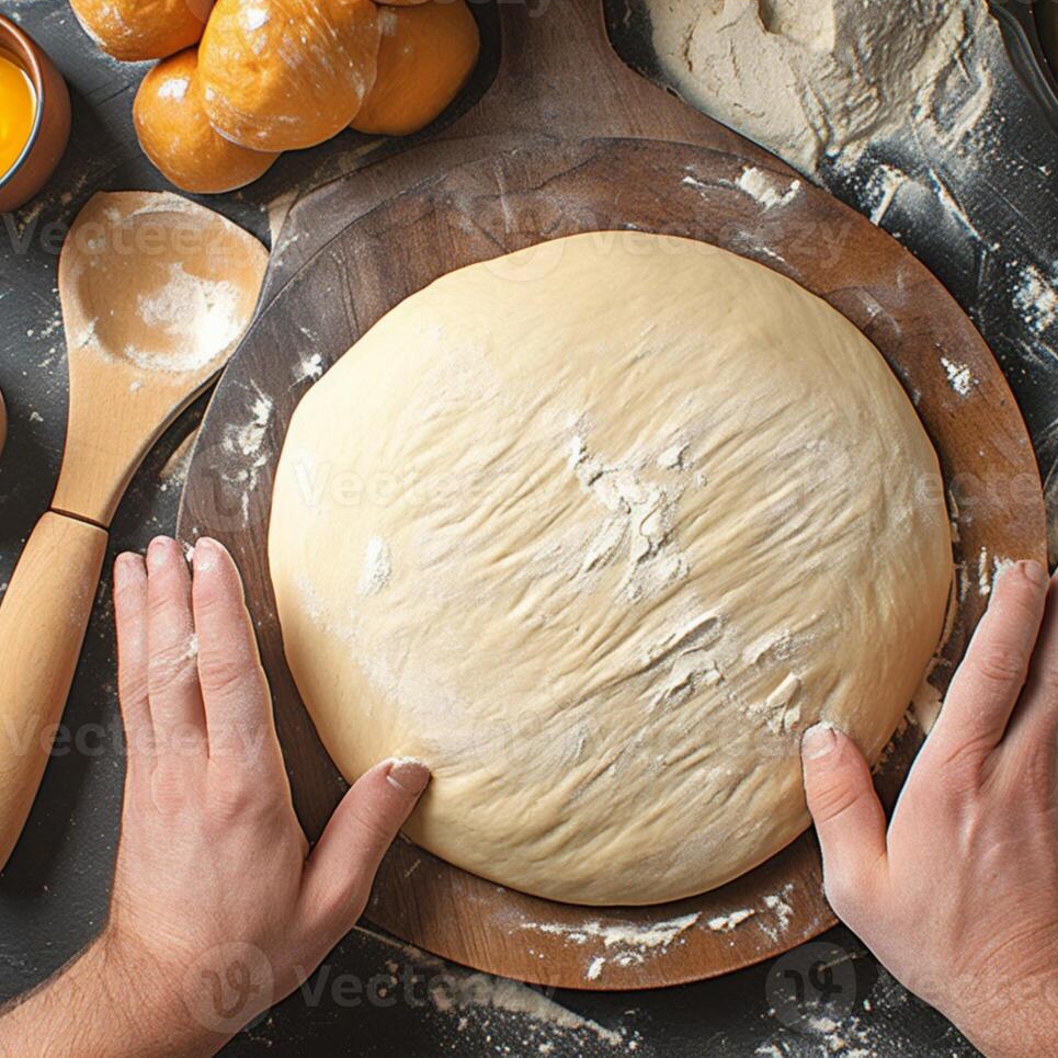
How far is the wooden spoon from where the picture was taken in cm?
Depth: 68.8 centimetres.
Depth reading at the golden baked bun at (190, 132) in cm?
Somewhere near 64.7 centimetres.
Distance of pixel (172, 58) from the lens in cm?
It's 65.3 centimetres away.
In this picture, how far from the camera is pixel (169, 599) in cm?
I'd say 62.0 centimetres.
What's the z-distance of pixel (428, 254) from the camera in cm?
Estimated at 66.3 centimetres.
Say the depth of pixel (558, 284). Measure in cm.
Approximately 62.4 centimetres.
